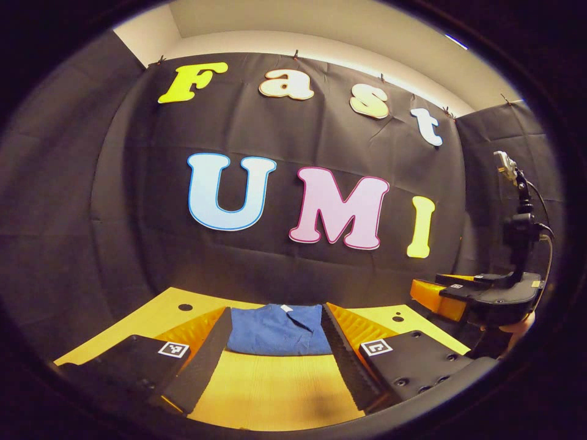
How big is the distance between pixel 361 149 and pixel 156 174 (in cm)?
79.8

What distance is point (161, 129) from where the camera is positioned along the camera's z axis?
576 millimetres

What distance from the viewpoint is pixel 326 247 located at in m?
0.700

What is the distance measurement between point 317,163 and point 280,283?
0.515 metres

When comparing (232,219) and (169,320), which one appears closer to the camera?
(169,320)

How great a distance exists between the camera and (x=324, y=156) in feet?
2.181

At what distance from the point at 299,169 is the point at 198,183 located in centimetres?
36.3

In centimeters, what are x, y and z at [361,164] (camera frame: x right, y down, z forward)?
(26.0, -23.8, 67.9)

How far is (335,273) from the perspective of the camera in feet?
2.341

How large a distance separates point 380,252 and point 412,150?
508mm

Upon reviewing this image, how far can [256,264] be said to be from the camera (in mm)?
681

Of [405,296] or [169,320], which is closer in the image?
[169,320]

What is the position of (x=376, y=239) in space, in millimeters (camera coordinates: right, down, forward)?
(318, 81, 698)

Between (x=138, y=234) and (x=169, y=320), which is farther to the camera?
(x=138, y=234)

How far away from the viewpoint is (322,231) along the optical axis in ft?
2.264

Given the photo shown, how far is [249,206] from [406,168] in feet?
2.101

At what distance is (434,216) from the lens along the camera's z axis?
68.0 centimetres

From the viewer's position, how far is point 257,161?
647mm

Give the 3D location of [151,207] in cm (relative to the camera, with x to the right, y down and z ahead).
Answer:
(-54.1, -6.0, 60.9)

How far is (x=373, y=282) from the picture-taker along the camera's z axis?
71.5 centimetres

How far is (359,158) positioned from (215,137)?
540 millimetres
